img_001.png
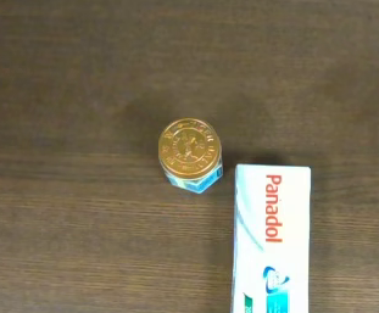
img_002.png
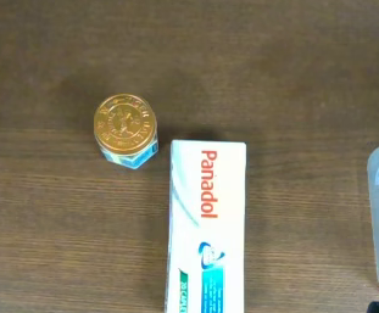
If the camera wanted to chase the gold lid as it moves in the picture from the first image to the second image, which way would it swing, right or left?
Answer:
Left.
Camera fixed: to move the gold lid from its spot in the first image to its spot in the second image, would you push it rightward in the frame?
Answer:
No.
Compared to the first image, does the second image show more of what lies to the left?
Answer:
No.
